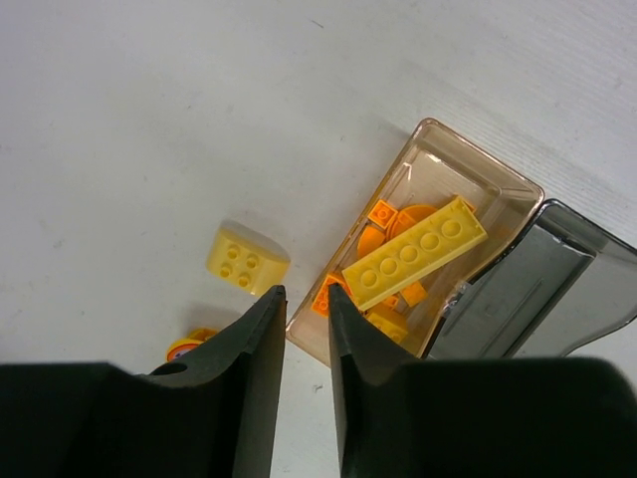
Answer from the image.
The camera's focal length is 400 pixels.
Which one is closer up, the spot at pixel 96,229 or the long yellow brick at pixel 413,251?
=> The long yellow brick at pixel 413,251.
Is the distance from the camera to the spot at pixel 269,315 greater than the distance to the spot at pixel 527,165?
=> No.
Pick the farther one: the spot at pixel 519,91 or the spot at pixel 6,126.
=> The spot at pixel 6,126.
Which one's further back, the spot at pixel 54,205 or the spot at pixel 549,298?
=> The spot at pixel 54,205.
Tell me how far into the scene the yellow block at pixel 247,261 sits, measured from the camera.
=> About 293 mm.
